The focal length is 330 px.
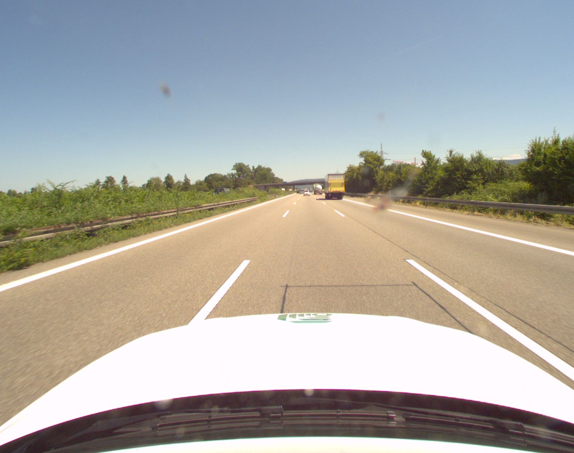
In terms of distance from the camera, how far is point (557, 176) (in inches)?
645

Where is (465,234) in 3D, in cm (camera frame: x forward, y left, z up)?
(1058, -575, -24)

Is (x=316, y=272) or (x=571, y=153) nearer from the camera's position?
(x=316, y=272)

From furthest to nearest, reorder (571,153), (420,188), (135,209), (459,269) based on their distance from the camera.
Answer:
(420,188) → (571,153) → (135,209) → (459,269)

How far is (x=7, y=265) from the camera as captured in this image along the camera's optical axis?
22.6ft

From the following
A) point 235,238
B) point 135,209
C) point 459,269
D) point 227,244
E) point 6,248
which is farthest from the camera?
point 135,209

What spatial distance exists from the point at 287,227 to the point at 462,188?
2061 centimetres

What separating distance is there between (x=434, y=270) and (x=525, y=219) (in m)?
11.4

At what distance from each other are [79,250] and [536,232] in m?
13.7

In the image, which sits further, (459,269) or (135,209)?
(135,209)

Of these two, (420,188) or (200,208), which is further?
(420,188)

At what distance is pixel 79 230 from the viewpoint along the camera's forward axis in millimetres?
9495

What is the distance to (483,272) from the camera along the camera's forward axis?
233 inches

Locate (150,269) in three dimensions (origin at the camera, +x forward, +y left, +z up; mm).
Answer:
(6903, 2711, -807)

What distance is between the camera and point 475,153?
1070 inches

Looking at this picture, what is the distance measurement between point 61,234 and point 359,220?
11.6 meters

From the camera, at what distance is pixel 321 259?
7286 millimetres

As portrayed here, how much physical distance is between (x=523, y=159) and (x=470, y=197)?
5.48m

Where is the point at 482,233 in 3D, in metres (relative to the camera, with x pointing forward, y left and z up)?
(10.66, -6.36, -0.21)

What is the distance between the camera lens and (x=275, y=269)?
646 cm

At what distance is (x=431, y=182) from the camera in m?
33.7

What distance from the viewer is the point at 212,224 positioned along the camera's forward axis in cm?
1561

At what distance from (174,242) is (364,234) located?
6108mm
